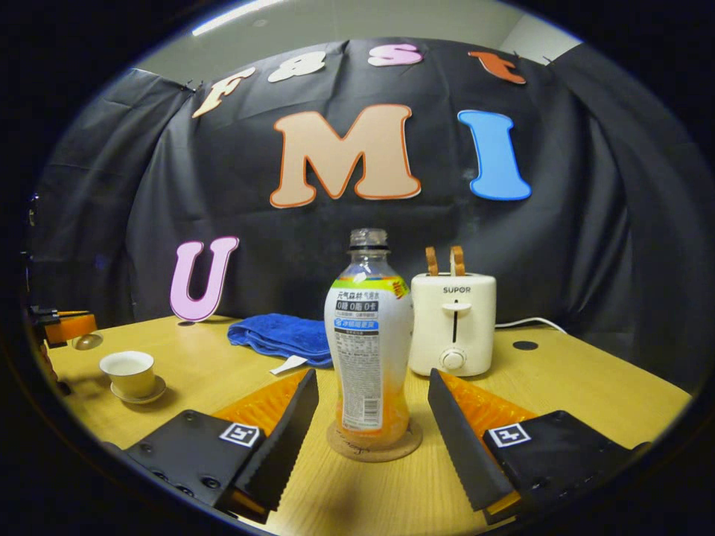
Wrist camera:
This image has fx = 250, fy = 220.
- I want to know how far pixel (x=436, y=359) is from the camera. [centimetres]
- ~30.7 centimetres
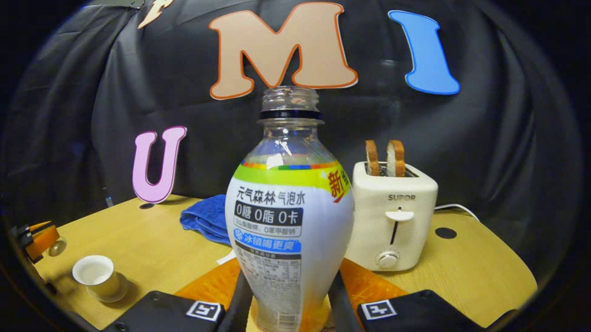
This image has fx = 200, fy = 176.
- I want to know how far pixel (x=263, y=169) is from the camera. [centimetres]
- ~7.7 centimetres
